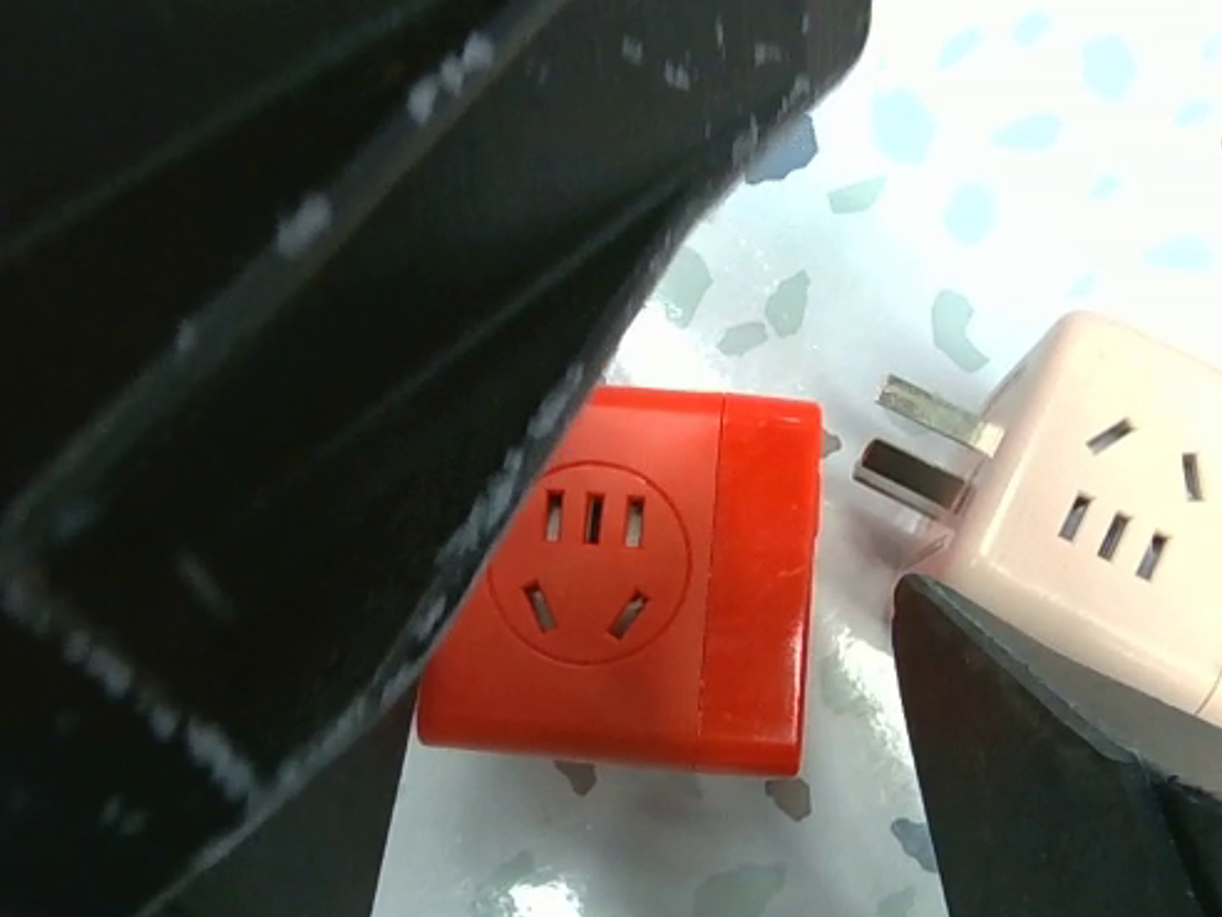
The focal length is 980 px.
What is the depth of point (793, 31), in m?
0.076
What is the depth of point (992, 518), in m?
0.150
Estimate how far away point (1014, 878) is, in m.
0.100
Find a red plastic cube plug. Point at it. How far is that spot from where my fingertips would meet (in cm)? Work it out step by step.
Where the fingertips would meet: at (656, 600), depth ≈ 14.9 cm
Red plastic cube plug: at (632, 627), depth ≈ 14.7 cm
Forward = object depth − fingertip depth = 14.7 − 14.9 = -0.2 cm
Right of the fingertips ≈ -0.4 cm
Down from the fingertips ≈ 0.4 cm
Straight-line distance = √(forward² + right² + down²) = √((-0.2)² + (-0.4)² + 0.4²) = 0.6 cm
